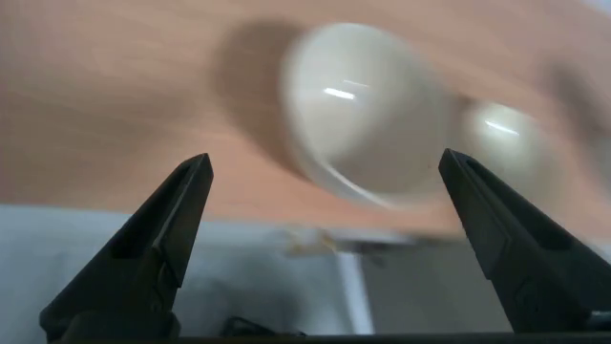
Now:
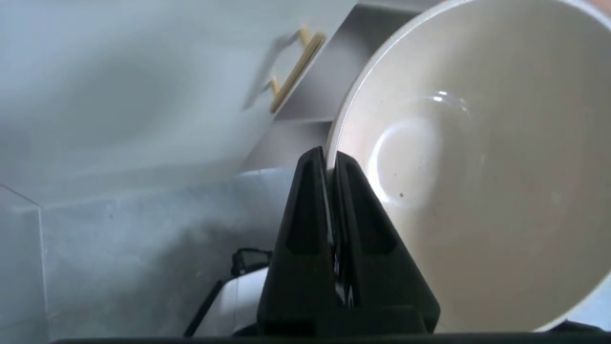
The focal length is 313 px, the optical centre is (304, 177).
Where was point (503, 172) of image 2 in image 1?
out of view
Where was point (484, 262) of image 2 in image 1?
out of view
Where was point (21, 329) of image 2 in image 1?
out of view
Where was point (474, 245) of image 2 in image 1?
out of view
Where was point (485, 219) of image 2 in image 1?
out of view
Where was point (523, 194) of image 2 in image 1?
out of view
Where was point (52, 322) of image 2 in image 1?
out of view
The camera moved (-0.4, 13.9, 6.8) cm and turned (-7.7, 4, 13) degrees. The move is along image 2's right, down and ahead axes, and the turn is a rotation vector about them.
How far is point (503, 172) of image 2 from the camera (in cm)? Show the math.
In image 1: out of view, so can't triangulate
Estimated depth ≈ 17.1 cm
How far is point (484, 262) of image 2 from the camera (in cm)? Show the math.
In image 1: out of view, so can't triangulate
Estimated depth ≈ 16.6 cm
